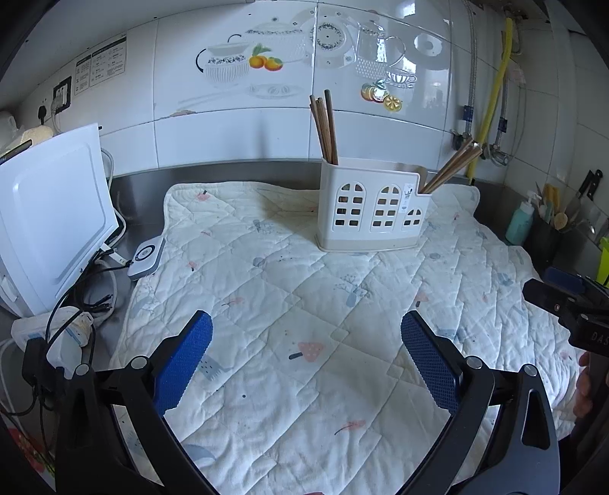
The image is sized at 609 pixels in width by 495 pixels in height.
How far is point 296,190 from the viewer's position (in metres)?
0.445

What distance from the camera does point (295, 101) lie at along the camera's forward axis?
1.289 ft

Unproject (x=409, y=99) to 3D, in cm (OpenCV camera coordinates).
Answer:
(22.8, -32.3, 40.9)

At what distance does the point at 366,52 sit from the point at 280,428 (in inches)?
23.46

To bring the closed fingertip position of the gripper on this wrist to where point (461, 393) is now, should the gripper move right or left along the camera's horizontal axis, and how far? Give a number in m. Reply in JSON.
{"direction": "right", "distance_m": 0.051}

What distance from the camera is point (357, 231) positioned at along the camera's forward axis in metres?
0.367

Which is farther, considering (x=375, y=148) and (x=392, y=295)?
(x=375, y=148)

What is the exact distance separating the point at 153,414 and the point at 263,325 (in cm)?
21.3

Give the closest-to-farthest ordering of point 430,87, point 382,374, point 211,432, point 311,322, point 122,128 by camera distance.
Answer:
point 211,432, point 382,374, point 311,322, point 122,128, point 430,87

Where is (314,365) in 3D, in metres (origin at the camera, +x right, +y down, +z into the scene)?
(0.008, 0.118, 0.211)

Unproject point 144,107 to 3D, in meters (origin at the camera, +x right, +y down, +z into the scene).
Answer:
(-0.337, -0.287, 0.335)

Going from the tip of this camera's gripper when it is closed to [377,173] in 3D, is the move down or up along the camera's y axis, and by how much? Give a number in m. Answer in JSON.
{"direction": "up", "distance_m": 0.139}

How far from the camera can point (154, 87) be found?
0.317 metres

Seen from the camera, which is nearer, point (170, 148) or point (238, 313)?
point (238, 313)

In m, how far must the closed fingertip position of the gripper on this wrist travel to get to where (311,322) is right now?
0.138

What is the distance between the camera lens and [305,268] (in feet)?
1.115

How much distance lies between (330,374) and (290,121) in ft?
1.411

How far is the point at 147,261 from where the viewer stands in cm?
30.6

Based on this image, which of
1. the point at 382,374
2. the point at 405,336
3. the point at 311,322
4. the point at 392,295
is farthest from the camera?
the point at 392,295

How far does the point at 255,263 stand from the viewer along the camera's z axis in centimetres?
34.3

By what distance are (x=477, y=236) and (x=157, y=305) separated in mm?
655

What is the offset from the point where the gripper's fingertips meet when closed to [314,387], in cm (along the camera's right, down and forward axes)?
(0.8, 9.7, 6.1)

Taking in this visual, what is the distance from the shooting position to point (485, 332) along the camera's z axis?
234 mm

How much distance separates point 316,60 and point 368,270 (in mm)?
402

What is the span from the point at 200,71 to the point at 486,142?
71.1 cm

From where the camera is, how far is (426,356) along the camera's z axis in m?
0.080

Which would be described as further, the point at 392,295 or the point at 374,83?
the point at 374,83
